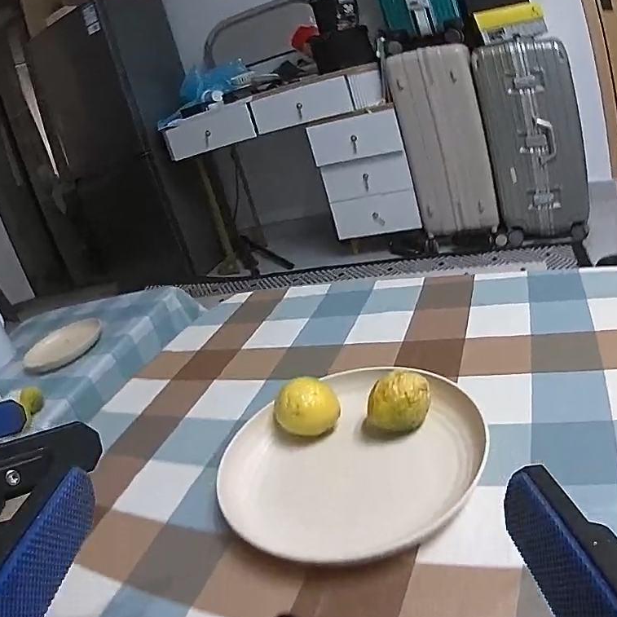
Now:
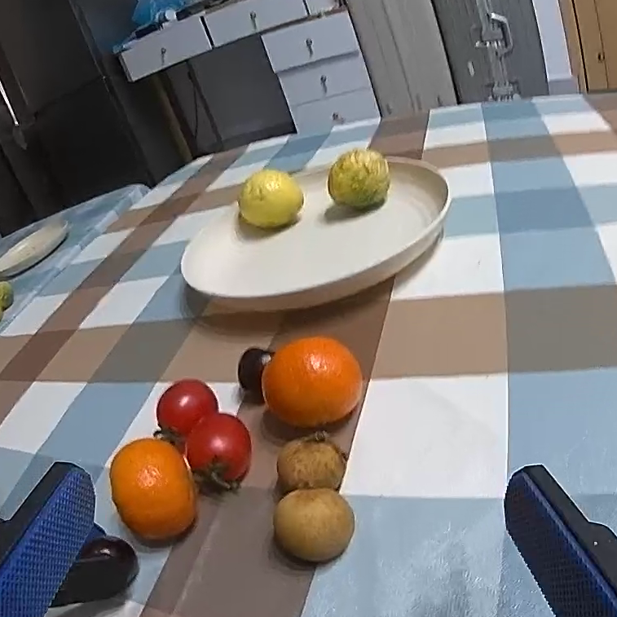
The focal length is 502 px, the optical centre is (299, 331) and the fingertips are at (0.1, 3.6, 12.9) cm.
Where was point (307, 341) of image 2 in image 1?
out of view
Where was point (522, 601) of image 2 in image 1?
out of view
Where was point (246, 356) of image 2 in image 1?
out of view
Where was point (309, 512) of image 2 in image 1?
out of view
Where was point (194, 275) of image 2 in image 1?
[229, 505]
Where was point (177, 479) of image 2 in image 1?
out of view
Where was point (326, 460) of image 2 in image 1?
out of view
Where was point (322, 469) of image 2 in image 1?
out of view
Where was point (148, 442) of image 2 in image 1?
out of view
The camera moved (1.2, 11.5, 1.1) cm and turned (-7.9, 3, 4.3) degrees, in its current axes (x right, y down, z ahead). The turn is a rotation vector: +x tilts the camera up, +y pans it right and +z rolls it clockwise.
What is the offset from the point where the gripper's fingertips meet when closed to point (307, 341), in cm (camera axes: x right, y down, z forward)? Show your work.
Same point in image 1: out of view, so can't triangulate
Depth ≈ 21.7 cm
Right of the camera = (x - centre x) × depth / focal length = (307 - 299) × 21.7 / 502 = 0.3 cm
Down from the camera = (y - centre y) × depth / focal length = (341 - 331) × 21.7 / 502 = 0.4 cm
Offset = (right, down, depth) - fingertips = (0.3, 0.4, 21.7) - (0.1, 3.6, 12.9) = (0.2, -3.2, 8.8) cm
Between the fingers? no
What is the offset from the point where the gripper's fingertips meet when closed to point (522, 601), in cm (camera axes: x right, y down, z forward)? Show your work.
Same point in image 1: out of view, so can't triangulate
Depth ≈ 13.4 cm
Right of the camera ≈ 7.3 cm
Down from the camera ≈ 8.8 cm
Offset = (right, down, depth) - fingertips = (7.3, 8.8, 13.4) - (0.1, 3.6, 12.9) = (7.2, 5.2, 0.5) cm
Between the fingers? no
